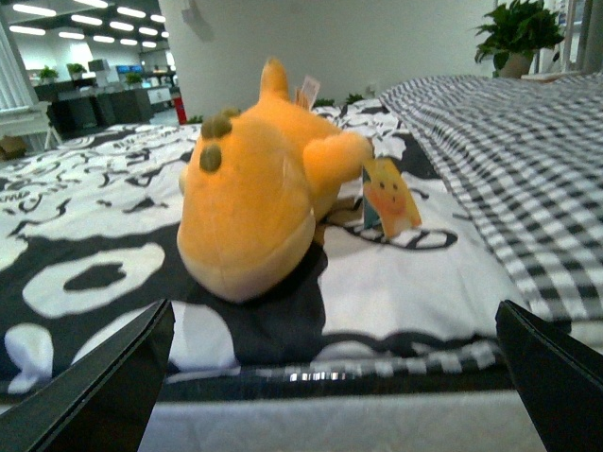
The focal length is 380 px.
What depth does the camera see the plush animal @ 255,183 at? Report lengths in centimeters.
24.9 centimeters.
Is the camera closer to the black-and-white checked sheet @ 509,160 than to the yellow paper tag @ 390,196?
No.
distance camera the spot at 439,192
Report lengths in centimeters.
42.5 centimeters.
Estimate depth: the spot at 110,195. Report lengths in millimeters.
622 millimeters.
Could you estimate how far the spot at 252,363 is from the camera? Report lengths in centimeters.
23.7 centimeters.
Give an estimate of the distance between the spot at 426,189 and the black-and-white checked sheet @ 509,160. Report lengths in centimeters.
9.4 centimeters.
